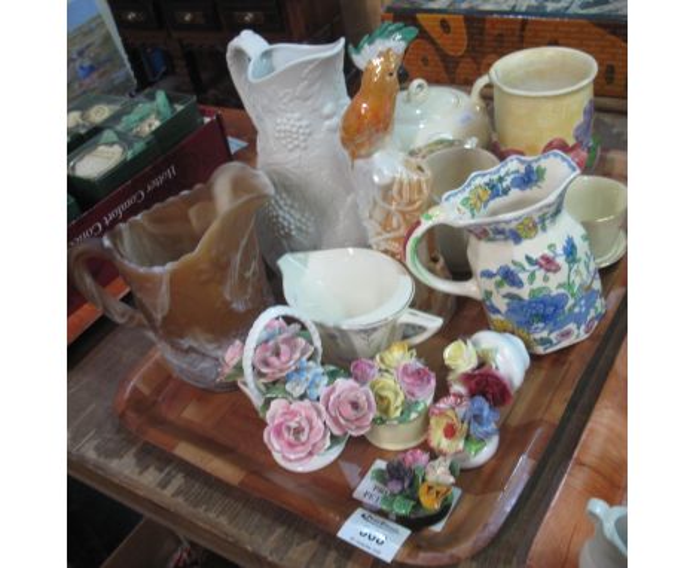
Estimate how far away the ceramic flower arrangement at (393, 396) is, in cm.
62.0
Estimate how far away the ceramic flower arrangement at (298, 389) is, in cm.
61.4
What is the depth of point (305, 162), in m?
0.752
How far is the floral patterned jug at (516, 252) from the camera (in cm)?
65.5
